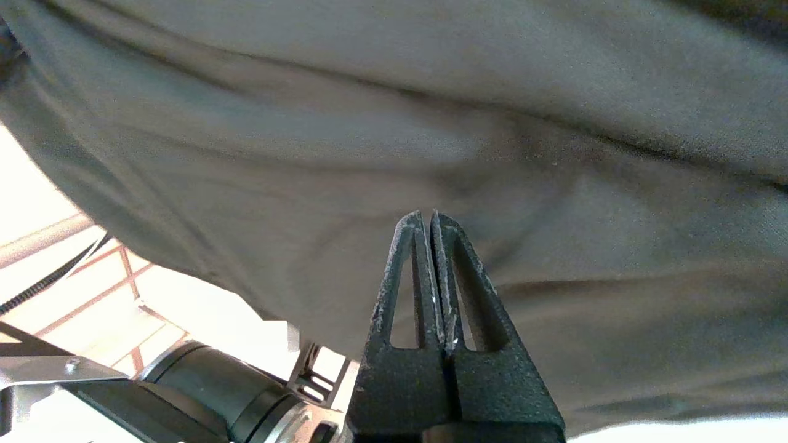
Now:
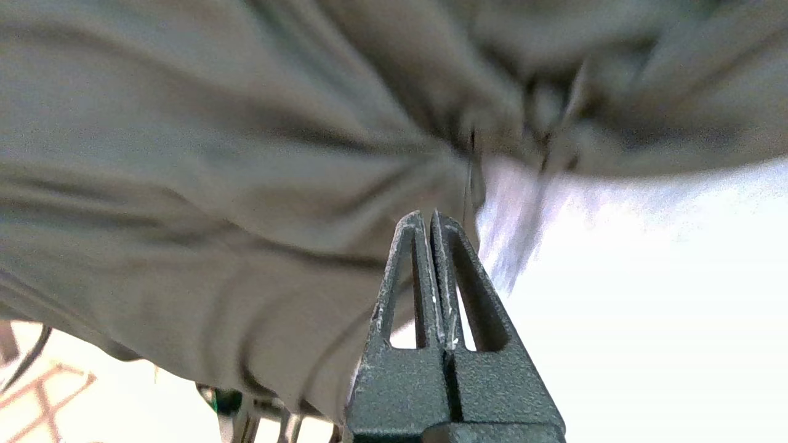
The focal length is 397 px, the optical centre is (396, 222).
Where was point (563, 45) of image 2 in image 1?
out of view
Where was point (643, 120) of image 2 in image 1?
out of view
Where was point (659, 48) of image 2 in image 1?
out of view
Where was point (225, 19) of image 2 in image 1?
out of view
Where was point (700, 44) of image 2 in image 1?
out of view
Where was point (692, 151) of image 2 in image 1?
out of view
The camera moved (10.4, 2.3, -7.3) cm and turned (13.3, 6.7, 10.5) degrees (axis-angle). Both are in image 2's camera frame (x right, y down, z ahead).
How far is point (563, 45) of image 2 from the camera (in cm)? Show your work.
Same point in image 1: out of view, so can't triangulate
Depth by eye: about 14.7 cm
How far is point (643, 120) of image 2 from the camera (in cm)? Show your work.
Same point in image 1: out of view, so can't triangulate
Depth by eye: about 15.8 cm
